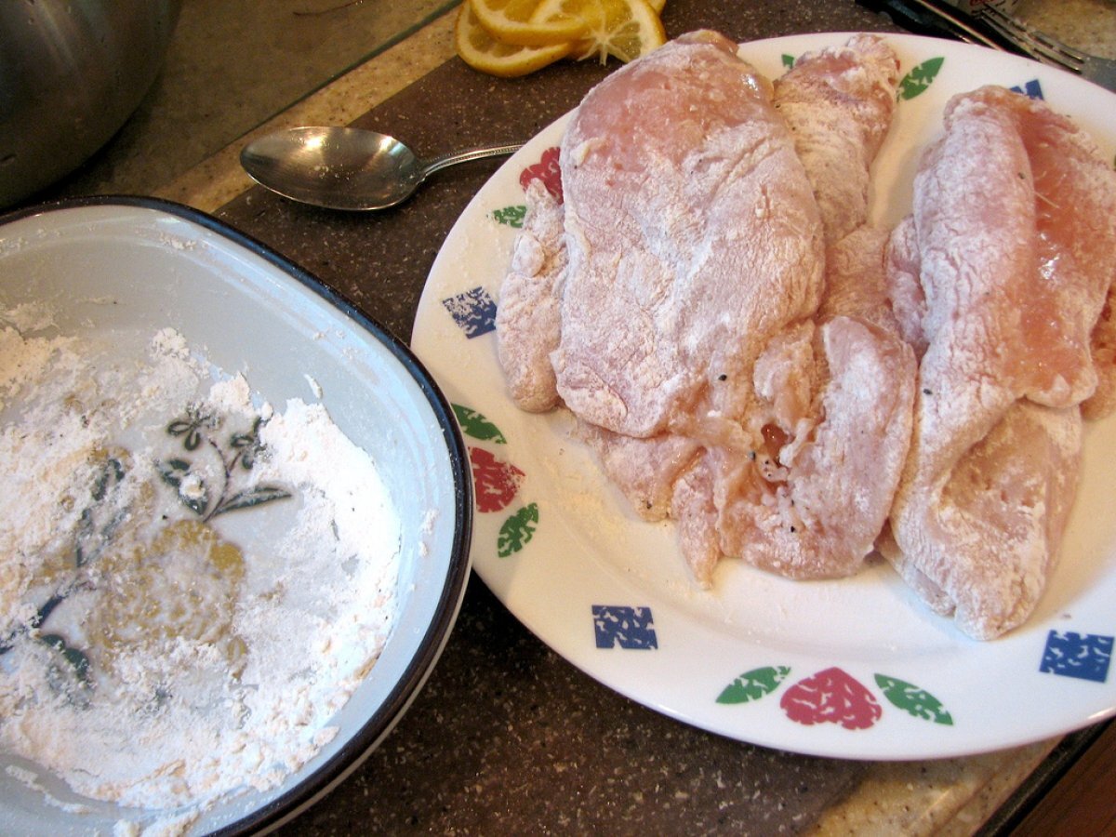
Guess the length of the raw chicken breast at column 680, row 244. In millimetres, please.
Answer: 125 millimetres
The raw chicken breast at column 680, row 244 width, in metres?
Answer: 0.080 metres
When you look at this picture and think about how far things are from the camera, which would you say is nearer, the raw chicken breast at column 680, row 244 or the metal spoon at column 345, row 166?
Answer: the raw chicken breast
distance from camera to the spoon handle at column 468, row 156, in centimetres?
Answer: 49.1 centimetres
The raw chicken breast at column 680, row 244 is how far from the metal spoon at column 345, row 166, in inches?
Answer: 6.8 inches
